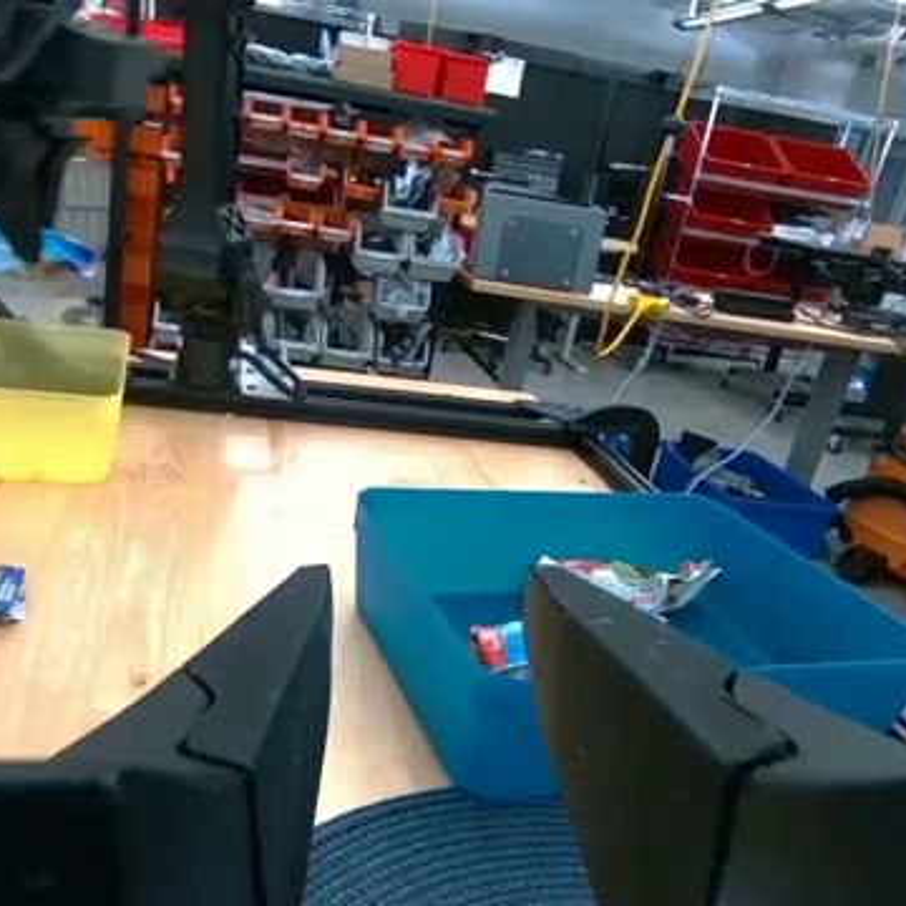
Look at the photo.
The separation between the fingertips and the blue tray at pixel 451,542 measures 16 in.
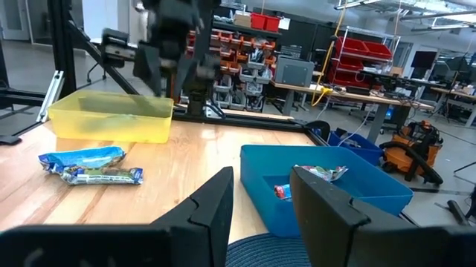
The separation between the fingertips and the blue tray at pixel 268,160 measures 16 in.
